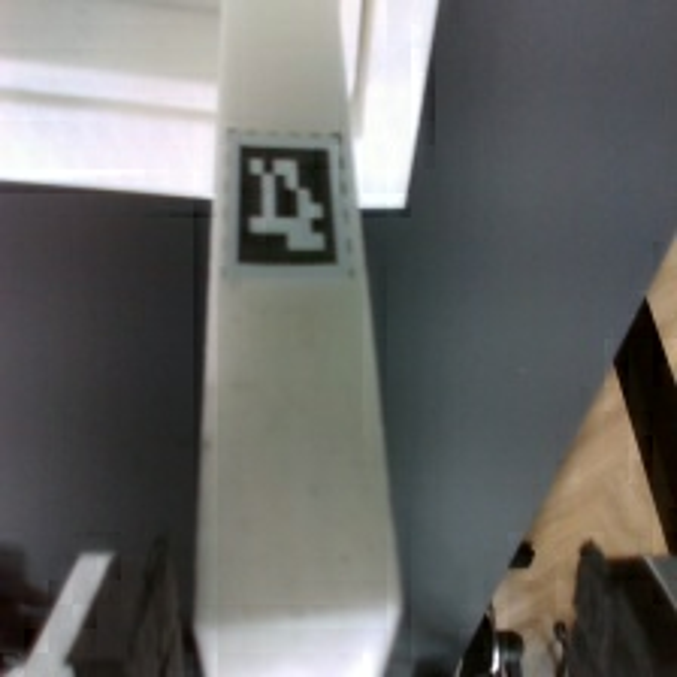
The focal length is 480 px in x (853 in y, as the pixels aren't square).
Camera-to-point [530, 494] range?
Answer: Around 37.0cm.
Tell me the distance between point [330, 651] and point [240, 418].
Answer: ~2.7cm
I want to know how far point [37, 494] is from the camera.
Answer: That's 32.9cm.
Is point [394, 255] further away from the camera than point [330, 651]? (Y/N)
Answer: Y
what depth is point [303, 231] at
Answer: It's about 10.1cm away.
